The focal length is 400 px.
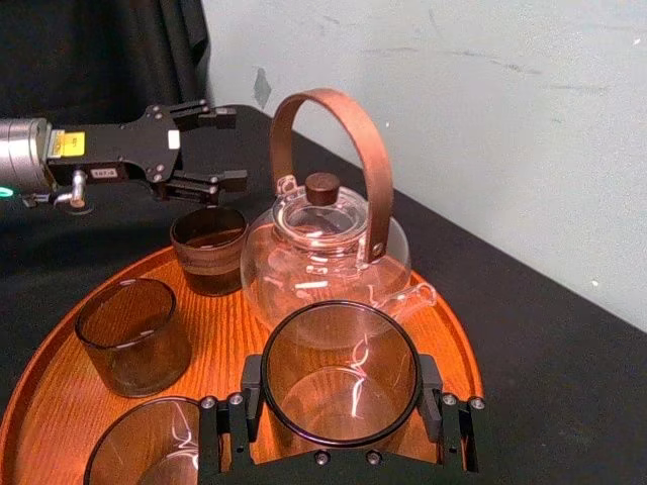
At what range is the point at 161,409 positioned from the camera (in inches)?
8.88

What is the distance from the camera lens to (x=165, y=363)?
284 millimetres

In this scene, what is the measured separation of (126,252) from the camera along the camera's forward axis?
0.43 metres

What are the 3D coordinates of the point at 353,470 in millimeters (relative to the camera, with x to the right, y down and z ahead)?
(8, 67, 120)

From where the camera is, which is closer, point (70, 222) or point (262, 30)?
point (70, 222)

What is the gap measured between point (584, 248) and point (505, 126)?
13.3cm

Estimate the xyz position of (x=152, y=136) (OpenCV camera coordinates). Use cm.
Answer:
(-14.6, -9.4, 33.3)

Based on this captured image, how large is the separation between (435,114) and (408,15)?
0.351 ft

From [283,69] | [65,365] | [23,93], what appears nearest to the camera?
[65,365]

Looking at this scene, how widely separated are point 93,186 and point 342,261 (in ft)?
1.46

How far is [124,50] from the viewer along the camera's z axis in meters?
0.89

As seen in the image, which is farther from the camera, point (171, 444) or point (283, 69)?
point (283, 69)

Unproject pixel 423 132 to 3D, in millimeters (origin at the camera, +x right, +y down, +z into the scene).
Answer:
(114, -136, 467)

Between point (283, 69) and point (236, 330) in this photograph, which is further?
point (283, 69)

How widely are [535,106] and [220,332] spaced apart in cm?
33.6

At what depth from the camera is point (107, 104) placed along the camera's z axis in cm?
92.3

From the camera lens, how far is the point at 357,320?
190 mm

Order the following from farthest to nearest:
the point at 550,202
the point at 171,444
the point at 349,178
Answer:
the point at 349,178
the point at 550,202
the point at 171,444

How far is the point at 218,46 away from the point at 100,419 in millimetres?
827

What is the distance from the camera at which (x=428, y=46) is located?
41.6 cm

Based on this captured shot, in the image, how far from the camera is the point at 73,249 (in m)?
0.44

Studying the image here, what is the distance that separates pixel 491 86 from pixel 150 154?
314 millimetres

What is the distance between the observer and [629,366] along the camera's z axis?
12.08 inches
